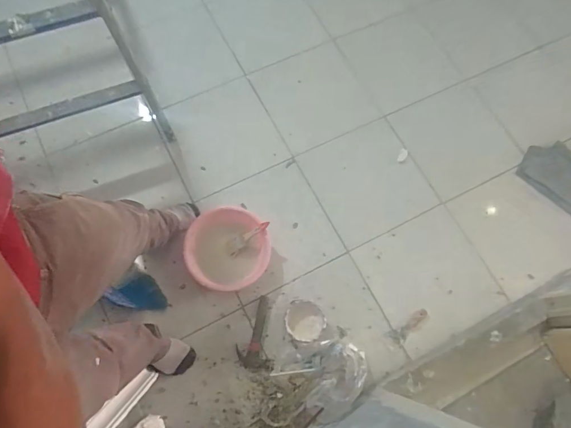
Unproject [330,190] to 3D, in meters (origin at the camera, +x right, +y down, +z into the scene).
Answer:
(0.161, -0.086, 1.406)

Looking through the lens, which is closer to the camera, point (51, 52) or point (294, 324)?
point (294, 324)

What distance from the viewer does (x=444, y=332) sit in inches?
50.89

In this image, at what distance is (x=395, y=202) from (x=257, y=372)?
0.748 metres

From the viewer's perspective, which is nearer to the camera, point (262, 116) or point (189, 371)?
point (189, 371)

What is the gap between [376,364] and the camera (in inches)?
49.45

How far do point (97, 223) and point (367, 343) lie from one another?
96.2 centimetres

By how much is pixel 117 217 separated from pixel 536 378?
130.7cm

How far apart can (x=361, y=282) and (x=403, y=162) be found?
47.4 cm

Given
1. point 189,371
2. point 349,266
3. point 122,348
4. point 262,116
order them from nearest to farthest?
point 122,348, point 189,371, point 349,266, point 262,116

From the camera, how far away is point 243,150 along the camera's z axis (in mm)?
1465

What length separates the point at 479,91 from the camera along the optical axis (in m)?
1.471

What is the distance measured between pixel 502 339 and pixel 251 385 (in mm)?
784

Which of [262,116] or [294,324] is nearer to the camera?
[294,324]

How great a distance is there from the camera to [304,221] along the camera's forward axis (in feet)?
4.570

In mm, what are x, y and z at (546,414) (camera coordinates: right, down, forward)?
(781, 598, 1195)

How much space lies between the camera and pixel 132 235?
2.383 feet

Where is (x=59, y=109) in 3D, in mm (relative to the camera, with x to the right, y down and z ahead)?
(-685, -316, 1167)

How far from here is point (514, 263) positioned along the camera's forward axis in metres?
1.377

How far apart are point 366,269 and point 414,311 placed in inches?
8.07

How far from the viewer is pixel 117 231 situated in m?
0.654

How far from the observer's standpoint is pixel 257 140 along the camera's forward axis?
4.836ft

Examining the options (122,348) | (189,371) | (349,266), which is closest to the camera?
(122,348)
